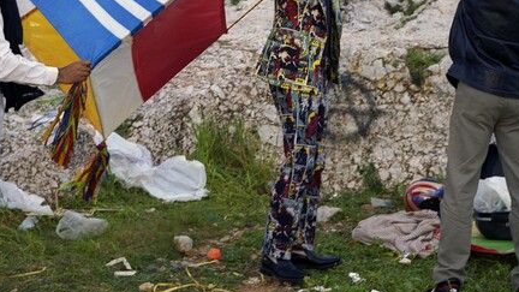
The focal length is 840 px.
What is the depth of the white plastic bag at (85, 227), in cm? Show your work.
Opposite edges: (59, 219), (105, 231)
Physical size ≈ 31.1 cm
Size in the image = √((105 - 59)² + (231 - 219)²) = 48 px
Distance = focal length · physical size / size in the image = 840 · 31.1 / 48 = 544.2 cm
